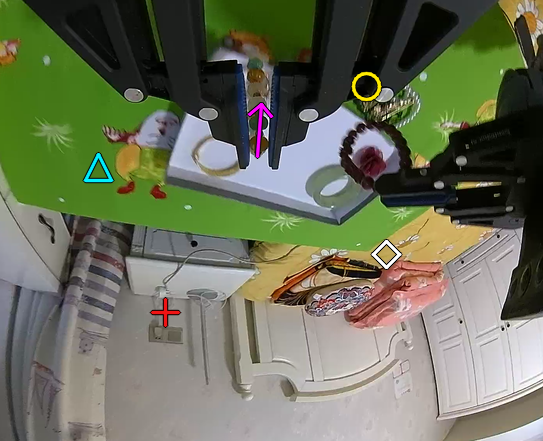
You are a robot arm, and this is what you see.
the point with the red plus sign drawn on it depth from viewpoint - 108.0 centimeters
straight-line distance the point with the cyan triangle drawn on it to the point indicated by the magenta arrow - 26.1 centimeters
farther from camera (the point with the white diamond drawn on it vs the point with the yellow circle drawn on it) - the point with the white diamond drawn on it
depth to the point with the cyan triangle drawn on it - 25.0 centimeters
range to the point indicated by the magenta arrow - 11.5 centimeters
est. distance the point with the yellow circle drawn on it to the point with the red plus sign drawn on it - 127.4 centimeters
